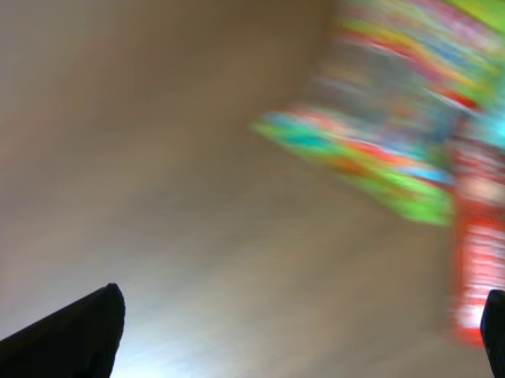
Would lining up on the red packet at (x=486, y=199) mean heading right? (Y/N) Y
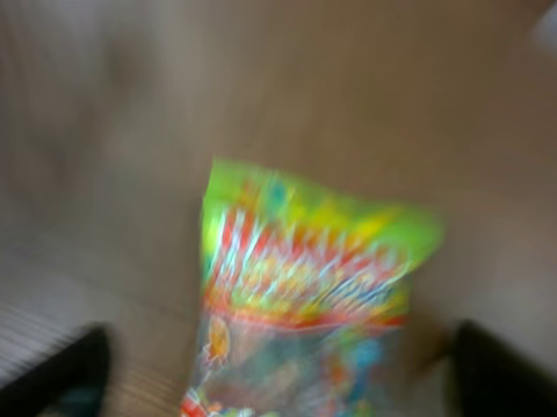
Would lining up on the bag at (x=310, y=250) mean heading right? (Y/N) Y
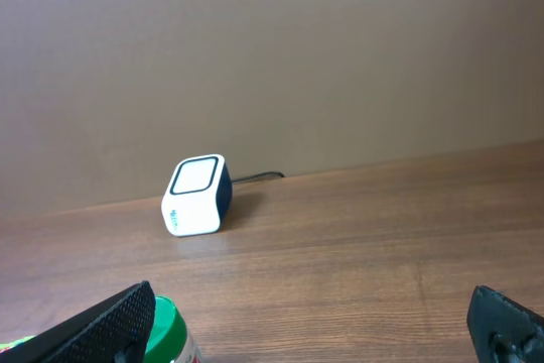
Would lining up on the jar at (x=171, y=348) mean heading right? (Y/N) N
